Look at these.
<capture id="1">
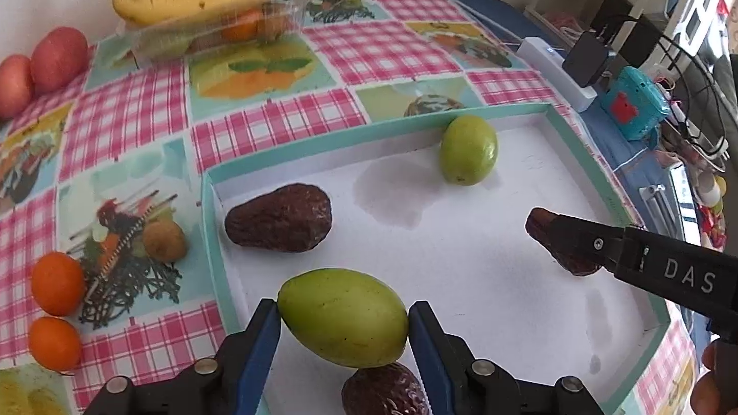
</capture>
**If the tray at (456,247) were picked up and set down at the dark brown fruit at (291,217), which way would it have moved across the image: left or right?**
left

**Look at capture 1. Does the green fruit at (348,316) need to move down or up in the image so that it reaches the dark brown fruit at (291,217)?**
up

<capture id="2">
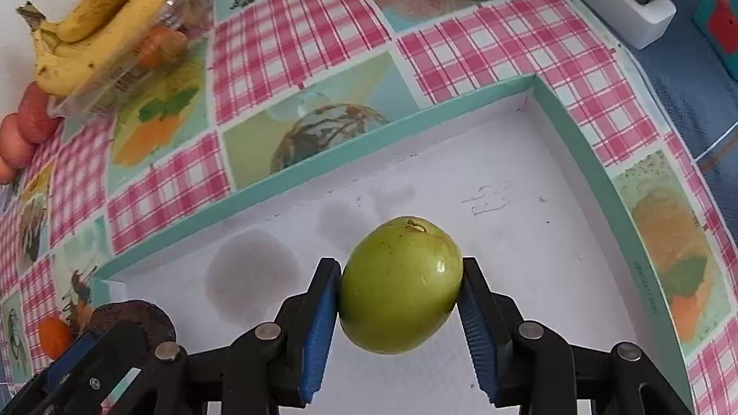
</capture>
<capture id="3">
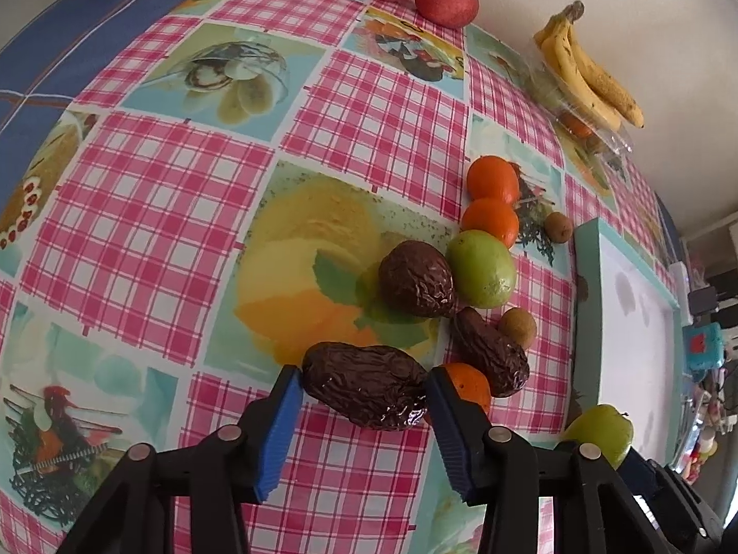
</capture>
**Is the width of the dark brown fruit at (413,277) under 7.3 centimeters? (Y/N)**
Y

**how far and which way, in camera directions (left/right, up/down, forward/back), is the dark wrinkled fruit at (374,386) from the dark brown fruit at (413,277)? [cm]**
left: 1.9, down: 4.3 and back: 2.3

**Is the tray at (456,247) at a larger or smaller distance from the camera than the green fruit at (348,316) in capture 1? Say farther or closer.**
farther

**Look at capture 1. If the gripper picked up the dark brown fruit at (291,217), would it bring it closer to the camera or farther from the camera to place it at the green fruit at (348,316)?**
closer

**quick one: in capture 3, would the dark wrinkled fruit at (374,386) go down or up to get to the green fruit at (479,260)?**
up

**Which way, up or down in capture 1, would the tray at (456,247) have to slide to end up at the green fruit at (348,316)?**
down

